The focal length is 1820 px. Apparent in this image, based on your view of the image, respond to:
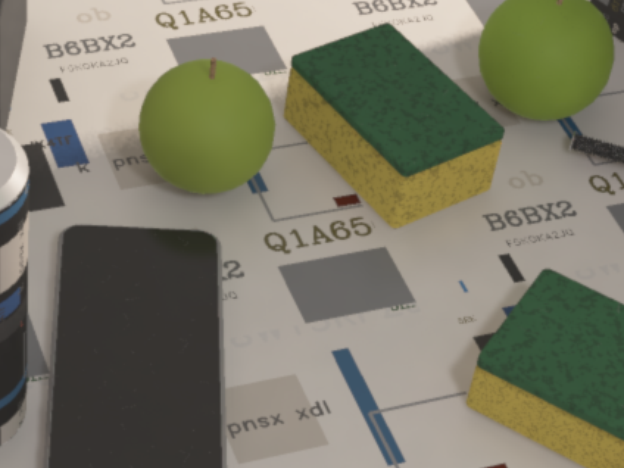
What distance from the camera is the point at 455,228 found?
822 millimetres

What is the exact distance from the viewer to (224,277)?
0.783m

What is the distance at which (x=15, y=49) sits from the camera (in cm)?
84.5

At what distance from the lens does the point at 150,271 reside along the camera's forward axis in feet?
2.523

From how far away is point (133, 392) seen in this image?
720 mm
